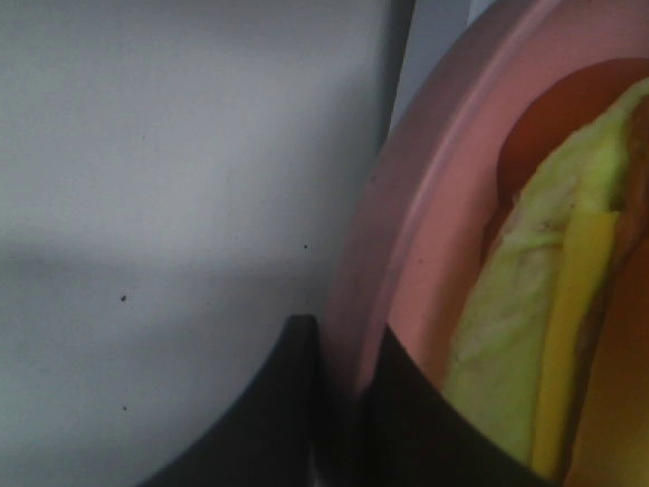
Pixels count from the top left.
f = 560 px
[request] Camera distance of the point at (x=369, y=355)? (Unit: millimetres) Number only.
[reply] 88
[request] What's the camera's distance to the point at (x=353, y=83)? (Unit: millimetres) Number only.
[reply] 210
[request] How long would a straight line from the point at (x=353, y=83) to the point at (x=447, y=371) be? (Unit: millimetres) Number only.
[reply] 123
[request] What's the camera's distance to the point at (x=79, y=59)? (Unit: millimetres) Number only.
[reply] 158
